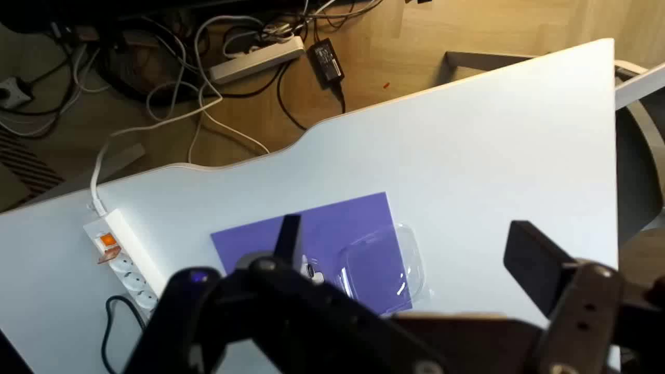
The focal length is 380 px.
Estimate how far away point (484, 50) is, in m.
1.30
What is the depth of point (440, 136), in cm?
63.6
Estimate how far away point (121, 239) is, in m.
0.65
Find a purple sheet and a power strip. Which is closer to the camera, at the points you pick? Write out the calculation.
Purple sheet: pixel (335, 224), depth: about 68.6 cm
Power strip: pixel (280, 52), depth: about 121.1 cm
Comparison: 68.6 < 121.1
Closer: purple sheet
